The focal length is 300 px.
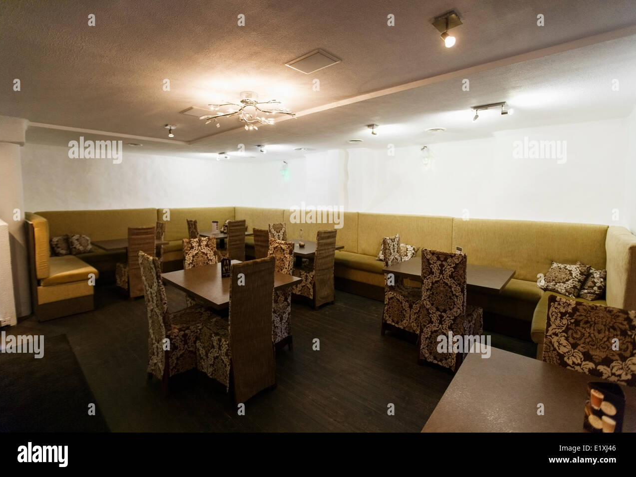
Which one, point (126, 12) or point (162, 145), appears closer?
point (126, 12)

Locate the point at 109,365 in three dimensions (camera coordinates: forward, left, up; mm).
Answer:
(2798, 1928, -1181)

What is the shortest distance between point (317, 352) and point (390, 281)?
3.68 feet

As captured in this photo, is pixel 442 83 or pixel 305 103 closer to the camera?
pixel 442 83

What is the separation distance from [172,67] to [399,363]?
10.4ft

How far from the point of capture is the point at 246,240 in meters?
7.12

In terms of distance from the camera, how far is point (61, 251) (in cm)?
515

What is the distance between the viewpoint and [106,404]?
7.48 ft

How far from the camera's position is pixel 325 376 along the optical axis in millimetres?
2668

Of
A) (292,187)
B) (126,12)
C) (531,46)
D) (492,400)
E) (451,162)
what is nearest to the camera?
(492,400)

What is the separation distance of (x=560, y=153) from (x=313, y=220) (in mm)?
4111

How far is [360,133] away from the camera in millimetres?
4507

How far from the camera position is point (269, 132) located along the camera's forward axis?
445 cm

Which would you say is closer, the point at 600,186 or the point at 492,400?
the point at 492,400

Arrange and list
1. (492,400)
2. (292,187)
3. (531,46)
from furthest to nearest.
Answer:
(292,187) → (531,46) → (492,400)

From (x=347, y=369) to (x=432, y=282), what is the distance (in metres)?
1.11

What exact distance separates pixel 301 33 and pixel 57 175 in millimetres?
6220

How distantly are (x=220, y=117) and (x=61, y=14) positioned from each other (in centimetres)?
213

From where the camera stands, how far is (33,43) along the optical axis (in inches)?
73.9

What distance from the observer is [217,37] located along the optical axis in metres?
1.82

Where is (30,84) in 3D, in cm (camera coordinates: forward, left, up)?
(257, 245, 132)

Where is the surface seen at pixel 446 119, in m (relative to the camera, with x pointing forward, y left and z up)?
(3.60, -1.52, 1.41)

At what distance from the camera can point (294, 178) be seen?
25.0ft
